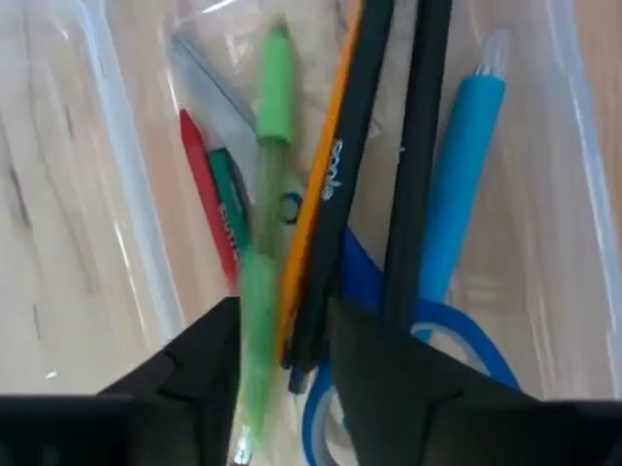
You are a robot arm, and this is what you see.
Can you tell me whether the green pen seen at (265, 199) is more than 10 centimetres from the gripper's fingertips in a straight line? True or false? False.
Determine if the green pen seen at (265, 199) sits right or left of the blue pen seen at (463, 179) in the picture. left
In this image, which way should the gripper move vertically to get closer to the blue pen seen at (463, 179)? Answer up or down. up
